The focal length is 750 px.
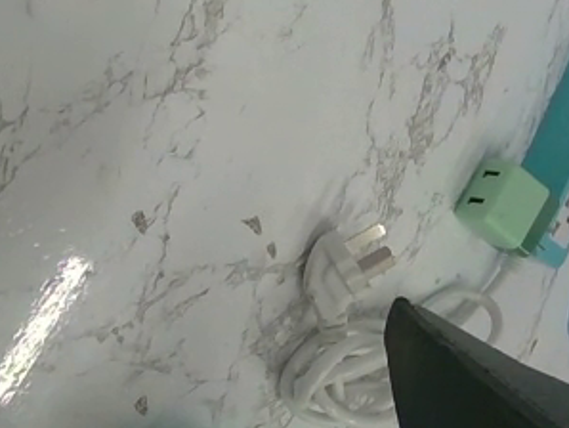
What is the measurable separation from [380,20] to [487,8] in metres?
0.090

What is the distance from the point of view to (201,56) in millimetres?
279

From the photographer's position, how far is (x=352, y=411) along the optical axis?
39.2 cm

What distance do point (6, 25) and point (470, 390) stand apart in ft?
0.578

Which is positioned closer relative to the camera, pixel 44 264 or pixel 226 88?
pixel 44 264

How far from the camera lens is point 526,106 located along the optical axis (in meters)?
0.474

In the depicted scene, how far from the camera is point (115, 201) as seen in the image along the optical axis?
270 millimetres

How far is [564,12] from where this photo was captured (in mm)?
469

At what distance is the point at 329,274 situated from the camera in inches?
13.86

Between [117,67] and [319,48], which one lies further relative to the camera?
[319,48]

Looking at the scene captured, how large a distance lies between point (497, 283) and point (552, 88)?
0.128m

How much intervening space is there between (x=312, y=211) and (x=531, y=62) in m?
0.188

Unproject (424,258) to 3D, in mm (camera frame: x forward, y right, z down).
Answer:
(445, 79, 26)

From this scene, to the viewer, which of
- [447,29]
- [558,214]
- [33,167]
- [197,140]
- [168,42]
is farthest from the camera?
[558,214]

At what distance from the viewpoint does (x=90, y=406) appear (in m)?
0.293

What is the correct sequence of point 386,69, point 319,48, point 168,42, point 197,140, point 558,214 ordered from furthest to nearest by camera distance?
point 558,214, point 386,69, point 319,48, point 197,140, point 168,42

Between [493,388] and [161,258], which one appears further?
[161,258]

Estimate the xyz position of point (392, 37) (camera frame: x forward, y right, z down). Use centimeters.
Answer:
(35.9, 4.9, -8.2)

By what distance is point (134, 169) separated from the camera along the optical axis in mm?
272

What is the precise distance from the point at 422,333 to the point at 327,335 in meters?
0.247

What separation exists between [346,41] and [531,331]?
0.345m

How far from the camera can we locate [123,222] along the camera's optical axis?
27.6 cm

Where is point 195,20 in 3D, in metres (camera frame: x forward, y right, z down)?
(0.272, -0.033, -0.071)
